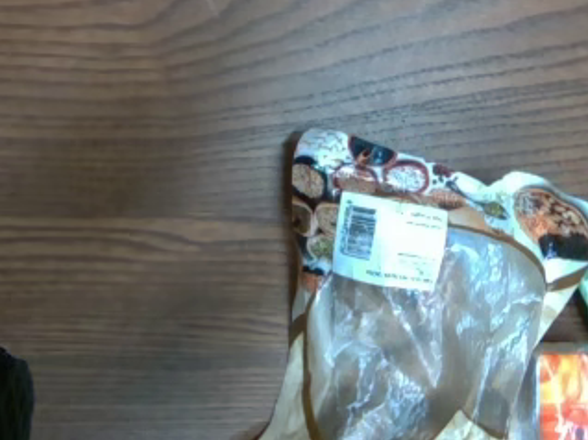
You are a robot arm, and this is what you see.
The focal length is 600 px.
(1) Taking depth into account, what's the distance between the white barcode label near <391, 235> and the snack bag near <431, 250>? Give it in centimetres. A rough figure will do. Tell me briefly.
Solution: Around 2 centimeters, point to point.
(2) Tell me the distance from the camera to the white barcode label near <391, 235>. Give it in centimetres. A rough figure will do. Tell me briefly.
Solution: About 27 centimeters from the camera.
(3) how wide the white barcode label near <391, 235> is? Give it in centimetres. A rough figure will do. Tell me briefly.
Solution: About 5 centimeters.
